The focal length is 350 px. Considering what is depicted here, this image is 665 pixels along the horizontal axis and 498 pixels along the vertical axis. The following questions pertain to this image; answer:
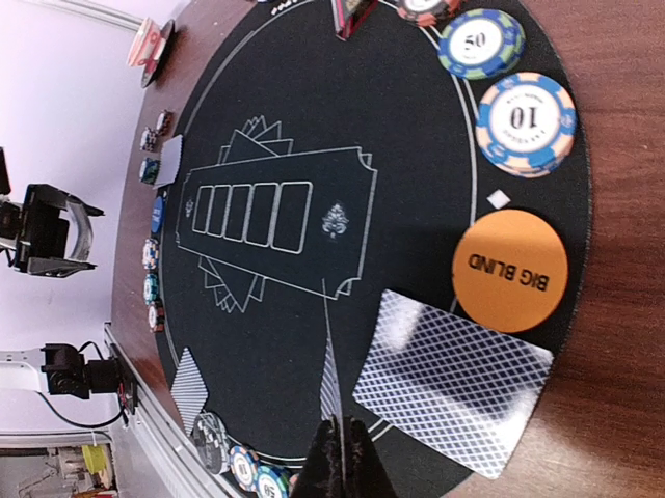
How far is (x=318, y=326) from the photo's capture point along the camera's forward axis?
0.658 feet

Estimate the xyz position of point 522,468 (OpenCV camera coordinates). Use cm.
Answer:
(7.7, 9.3, 11.3)

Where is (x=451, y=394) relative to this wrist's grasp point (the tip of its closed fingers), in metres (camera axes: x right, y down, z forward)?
(0.048, 0.010, 0.047)

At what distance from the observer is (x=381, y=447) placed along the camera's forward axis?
16.0 cm

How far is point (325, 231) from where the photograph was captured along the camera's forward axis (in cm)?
20.4

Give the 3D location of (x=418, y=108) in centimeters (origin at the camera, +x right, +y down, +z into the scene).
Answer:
(4.1, -7.0, 16.8)

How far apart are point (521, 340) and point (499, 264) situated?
3.2 cm

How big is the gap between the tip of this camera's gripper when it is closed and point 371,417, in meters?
0.084

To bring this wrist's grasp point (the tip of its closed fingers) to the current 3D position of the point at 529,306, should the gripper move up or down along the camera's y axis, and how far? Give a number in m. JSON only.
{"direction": "up", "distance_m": 0.032}

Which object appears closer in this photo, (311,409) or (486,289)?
(486,289)

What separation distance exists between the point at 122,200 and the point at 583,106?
2.527 ft

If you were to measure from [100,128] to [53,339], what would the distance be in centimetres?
48.6

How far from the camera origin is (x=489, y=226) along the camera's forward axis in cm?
13.4

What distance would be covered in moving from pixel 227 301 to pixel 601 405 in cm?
26.0

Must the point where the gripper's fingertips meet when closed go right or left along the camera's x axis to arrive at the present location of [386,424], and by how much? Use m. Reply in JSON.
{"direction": "right", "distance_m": 0.023}

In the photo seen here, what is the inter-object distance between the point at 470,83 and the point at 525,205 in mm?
66

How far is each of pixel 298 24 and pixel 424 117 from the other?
169 millimetres

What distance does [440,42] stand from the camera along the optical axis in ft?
0.489

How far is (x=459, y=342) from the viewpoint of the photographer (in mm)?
138

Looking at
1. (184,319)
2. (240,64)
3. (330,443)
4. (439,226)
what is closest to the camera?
(330,443)

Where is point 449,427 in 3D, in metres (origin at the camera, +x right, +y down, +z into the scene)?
(0.049, 0.080, 0.136)

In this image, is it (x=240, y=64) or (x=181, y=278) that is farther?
(x=181, y=278)

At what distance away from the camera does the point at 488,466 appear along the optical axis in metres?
0.120

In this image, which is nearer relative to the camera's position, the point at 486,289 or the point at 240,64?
the point at 486,289

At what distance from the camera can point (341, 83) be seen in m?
0.210

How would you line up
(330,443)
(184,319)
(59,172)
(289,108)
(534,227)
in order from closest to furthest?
1. (330,443)
2. (534,227)
3. (289,108)
4. (184,319)
5. (59,172)

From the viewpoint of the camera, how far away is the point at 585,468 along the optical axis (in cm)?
9.5
